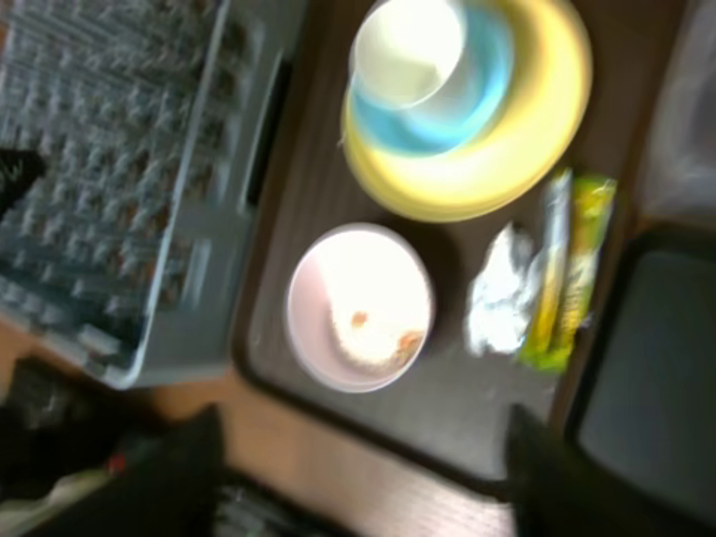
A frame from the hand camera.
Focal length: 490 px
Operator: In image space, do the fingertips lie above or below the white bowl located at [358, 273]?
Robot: below
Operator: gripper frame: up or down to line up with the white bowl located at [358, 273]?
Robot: down
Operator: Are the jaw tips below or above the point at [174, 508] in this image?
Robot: above
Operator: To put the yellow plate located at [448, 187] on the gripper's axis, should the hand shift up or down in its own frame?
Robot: down
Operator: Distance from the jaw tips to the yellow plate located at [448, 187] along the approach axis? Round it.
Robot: 30cm
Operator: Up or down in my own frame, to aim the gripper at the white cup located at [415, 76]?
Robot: up
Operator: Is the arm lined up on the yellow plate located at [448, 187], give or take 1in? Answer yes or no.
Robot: no
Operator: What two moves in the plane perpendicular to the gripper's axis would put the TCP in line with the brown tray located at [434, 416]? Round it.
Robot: 6cm to the right, then 19cm down
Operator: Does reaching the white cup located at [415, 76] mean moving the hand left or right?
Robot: right
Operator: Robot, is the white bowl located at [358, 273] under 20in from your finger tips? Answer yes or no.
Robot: yes
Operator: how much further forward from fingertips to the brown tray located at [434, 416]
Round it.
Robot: 22cm
